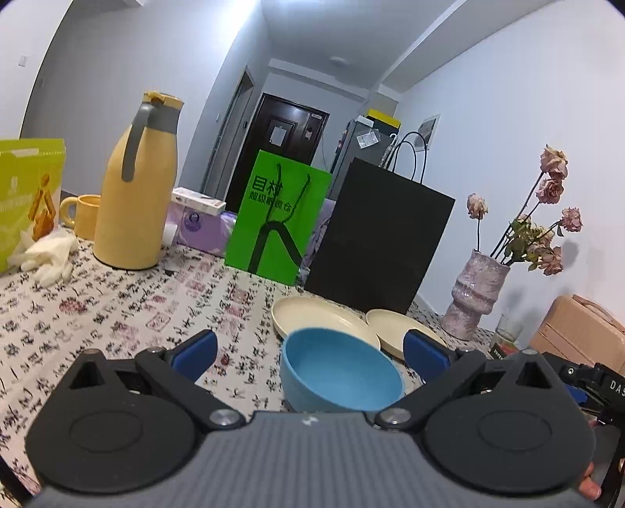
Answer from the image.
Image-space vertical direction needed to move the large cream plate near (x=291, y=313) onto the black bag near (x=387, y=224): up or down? up
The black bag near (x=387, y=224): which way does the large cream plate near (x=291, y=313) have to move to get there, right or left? right
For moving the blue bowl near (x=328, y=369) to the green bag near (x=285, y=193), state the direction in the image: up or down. up
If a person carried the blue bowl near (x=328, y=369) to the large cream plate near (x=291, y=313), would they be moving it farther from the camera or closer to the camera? farther
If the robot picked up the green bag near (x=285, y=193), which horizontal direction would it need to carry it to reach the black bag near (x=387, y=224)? right
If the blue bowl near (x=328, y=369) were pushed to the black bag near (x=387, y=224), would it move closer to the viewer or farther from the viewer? farther
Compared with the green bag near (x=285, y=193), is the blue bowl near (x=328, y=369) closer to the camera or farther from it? closer
